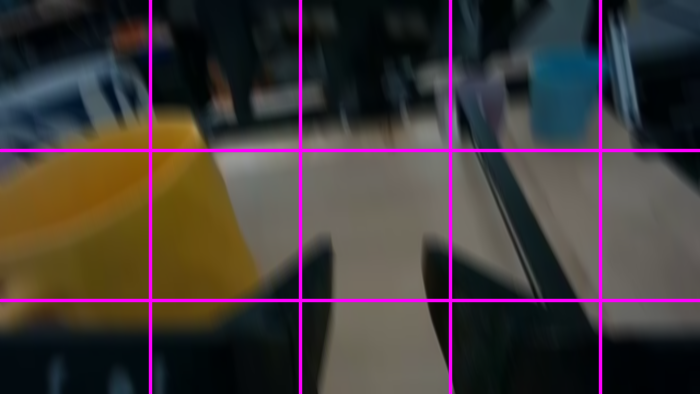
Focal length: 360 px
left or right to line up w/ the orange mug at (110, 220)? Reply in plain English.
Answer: The side of the gripper that the orange mug at (110, 220) is on is the left.
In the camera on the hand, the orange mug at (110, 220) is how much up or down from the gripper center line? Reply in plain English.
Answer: In the end effector frame, the vertical misalignment between the approach axis and the orange mug at (110, 220) is 1.2 centimetres up.
